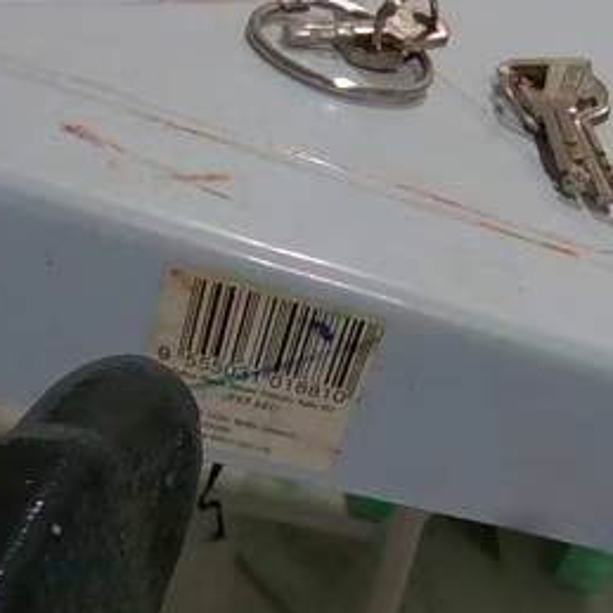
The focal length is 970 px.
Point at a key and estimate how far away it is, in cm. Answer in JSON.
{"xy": [557, 95], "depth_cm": 23.4}
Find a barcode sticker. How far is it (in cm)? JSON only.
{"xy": [273, 363], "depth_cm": 15.9}
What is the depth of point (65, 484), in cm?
7.0
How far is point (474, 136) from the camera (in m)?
0.22
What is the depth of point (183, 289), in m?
0.15
